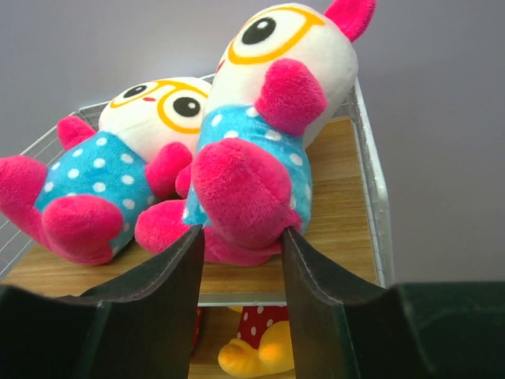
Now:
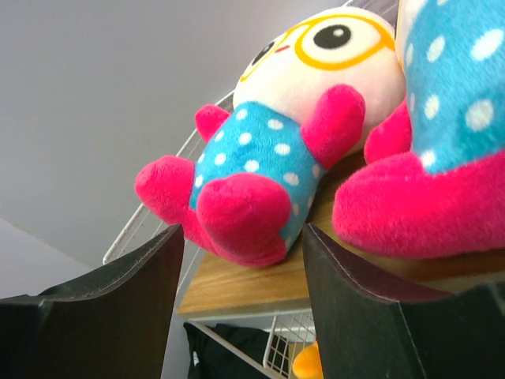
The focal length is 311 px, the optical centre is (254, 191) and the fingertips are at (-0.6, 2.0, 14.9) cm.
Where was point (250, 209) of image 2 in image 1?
[88, 226]
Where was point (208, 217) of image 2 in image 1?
[52, 226]
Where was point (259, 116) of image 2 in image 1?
[115, 148]
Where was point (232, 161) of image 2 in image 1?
[83, 178]
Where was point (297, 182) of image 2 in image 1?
[133, 207]
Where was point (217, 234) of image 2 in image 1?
[56, 239]
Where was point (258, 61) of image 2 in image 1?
[129, 97]
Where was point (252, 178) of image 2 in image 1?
[96, 202]
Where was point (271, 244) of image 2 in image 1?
[100, 250]
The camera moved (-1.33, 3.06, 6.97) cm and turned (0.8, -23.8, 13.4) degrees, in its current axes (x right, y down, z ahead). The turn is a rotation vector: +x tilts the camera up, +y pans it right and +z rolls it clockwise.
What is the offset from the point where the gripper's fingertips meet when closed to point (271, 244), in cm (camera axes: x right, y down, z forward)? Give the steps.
Match in image 1: (100, 250)
Lens distortion: too large to triangulate
Estimated depth: about 15.8 cm
Right of the camera = (x - centre x) * depth / focal length = (271 - 254) * 15.8 / 311 = 0.9 cm
Down from the camera = (y - centre y) * depth / focal length = (244 - 191) * 15.8 / 311 = 2.7 cm
Offset = (right, down, depth) - fingertips = (0.9, 2.7, 15.8) - (-0.6, 2.0, 14.9) = (1.5, 0.7, 0.9) cm
Between the fingers? maybe
